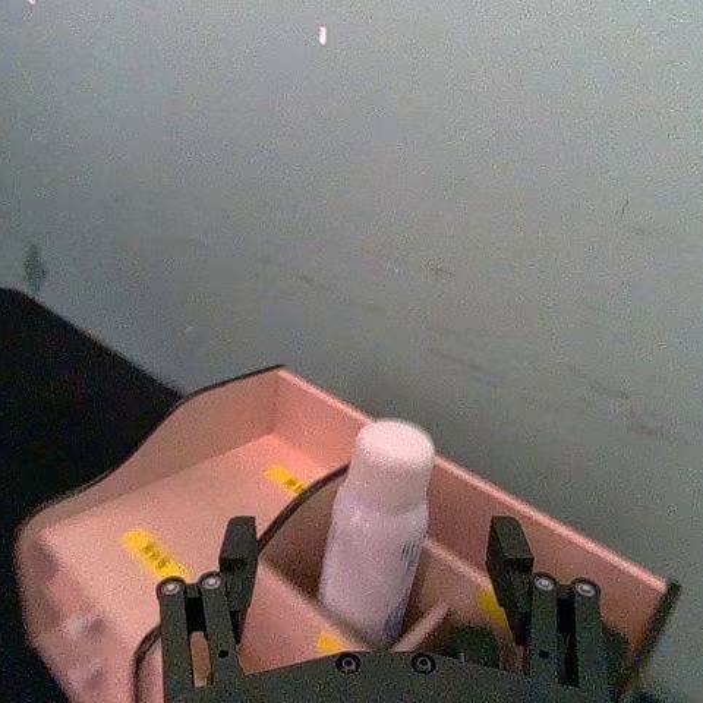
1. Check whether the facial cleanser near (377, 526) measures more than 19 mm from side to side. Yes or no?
yes
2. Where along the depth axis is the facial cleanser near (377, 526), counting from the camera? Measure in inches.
around 9.6 in
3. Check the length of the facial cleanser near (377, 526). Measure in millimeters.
around 101 mm
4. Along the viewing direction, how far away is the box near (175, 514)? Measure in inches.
around 13.4 in
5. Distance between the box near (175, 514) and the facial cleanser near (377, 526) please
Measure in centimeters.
around 15.0 cm
